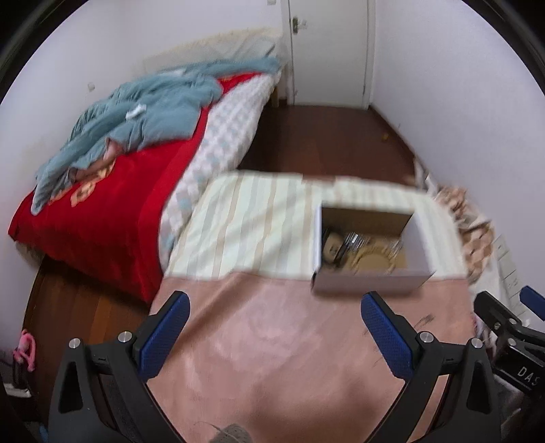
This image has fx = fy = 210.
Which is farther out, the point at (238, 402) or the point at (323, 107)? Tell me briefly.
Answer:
Looks like the point at (323, 107).
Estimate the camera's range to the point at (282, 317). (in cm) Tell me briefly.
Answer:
It's about 28.6 cm away.
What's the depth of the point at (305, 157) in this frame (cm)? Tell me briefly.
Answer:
131.5 cm.
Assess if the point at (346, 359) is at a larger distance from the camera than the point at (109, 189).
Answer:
No.
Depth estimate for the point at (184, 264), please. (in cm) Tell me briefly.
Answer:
That's 34.2 cm.
